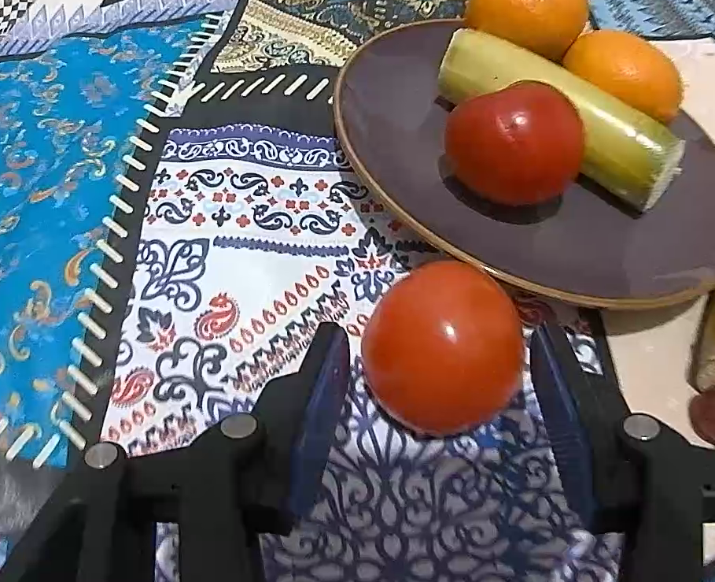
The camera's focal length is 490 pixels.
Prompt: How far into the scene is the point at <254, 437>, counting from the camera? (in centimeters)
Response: Approx. 8.2cm.

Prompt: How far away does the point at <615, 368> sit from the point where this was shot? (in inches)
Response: Approx. 5.9in.

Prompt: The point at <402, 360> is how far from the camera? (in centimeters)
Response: Approx. 12.0cm.

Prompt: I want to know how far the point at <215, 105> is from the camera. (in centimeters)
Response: Approx. 20.1cm.

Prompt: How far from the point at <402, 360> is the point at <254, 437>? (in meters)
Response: Approx. 0.049m.

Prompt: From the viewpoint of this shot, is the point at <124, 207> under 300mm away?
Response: Yes.

